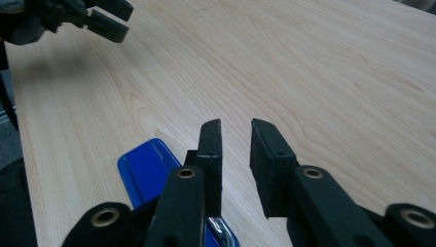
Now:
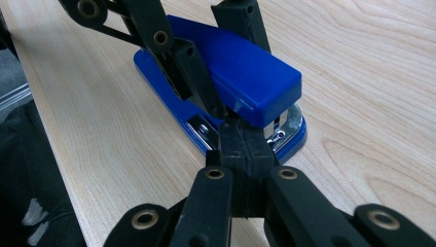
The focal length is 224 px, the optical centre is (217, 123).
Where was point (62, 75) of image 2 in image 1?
[56, 165]
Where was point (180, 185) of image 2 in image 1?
out of view
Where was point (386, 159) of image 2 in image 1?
out of view
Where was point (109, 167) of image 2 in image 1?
out of view
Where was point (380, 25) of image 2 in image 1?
[316, 151]
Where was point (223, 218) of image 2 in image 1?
on the gripper
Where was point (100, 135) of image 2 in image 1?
hidden
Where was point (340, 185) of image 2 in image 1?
out of view
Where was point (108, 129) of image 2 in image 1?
hidden
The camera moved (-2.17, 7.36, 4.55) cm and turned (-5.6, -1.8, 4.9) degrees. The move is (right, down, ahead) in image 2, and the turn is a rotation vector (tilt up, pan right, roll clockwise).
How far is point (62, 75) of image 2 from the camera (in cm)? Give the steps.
Match in image 1: (56, 165)
Lens distortion: small
Without the rotation = (56, 165) rotated by (5.6, 1.8, -4.9) degrees = (72, 155)
Shift in y = 155 - 75 = 80 px
Pixels from centre = 155 - 123 = 32 px
Depth = (focal length × move down - pixels from centre × move ahead) / shift = (224 × 7.36 - 32 × 4.55) / 80 = (1648.64 - 145.6) / 80 = 1503.04 / 80 = 18.8 cm
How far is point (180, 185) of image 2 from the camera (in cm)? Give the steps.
Match in image 1: out of view, so can't triangulate
Estimated depth ≈ 12.4 cm
